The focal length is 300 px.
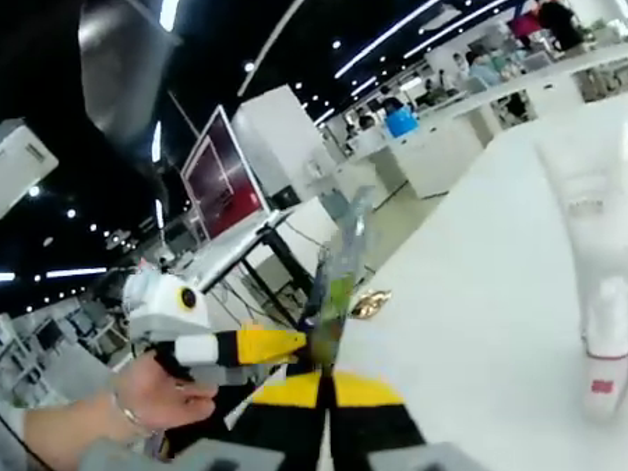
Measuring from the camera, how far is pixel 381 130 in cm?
325.2

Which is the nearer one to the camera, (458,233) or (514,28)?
(458,233)

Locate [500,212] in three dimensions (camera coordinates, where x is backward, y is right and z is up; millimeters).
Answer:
(-433, 322, 43)

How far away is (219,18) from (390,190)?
3078mm

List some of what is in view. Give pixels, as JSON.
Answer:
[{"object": "white tube", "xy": [597, 266]}]

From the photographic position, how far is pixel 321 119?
5386mm

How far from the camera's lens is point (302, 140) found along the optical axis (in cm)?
450.2

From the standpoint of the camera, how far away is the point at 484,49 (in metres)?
3.40

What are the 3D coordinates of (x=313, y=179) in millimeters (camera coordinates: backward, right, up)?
(-4491, -12, 879)

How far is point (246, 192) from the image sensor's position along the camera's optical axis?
0.56m

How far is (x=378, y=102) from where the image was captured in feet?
16.97

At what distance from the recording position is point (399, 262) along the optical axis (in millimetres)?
513

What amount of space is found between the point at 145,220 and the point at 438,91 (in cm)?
611.2

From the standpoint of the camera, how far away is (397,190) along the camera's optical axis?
154.06 inches

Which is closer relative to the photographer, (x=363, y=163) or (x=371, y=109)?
(x=363, y=163)

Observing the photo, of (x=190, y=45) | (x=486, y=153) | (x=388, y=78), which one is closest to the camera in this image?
(x=486, y=153)

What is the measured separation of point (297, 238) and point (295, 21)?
316.7 centimetres

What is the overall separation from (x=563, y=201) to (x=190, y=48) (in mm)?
3673
